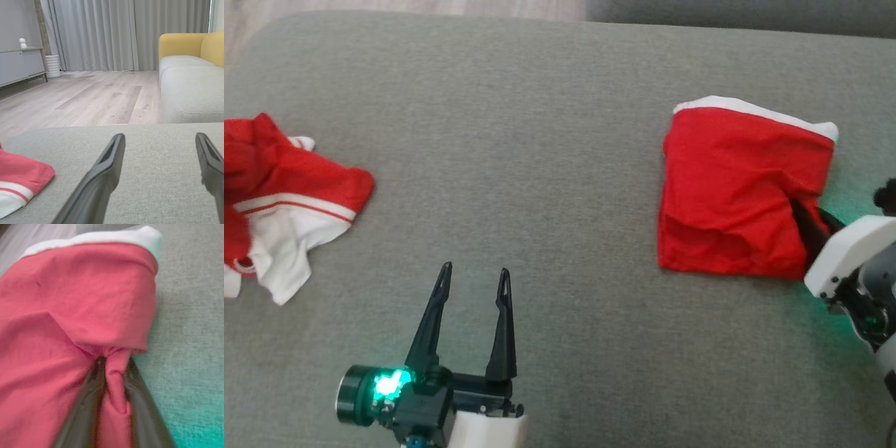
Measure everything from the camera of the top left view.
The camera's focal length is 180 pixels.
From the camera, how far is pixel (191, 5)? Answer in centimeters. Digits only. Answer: 312.3
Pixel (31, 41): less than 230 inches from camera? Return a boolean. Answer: True
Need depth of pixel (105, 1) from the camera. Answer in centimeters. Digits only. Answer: 348.8
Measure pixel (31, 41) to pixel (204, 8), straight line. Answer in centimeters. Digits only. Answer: 305.9
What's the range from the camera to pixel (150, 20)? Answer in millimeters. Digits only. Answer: 3394
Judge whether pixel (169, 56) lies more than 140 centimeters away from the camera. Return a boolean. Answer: True
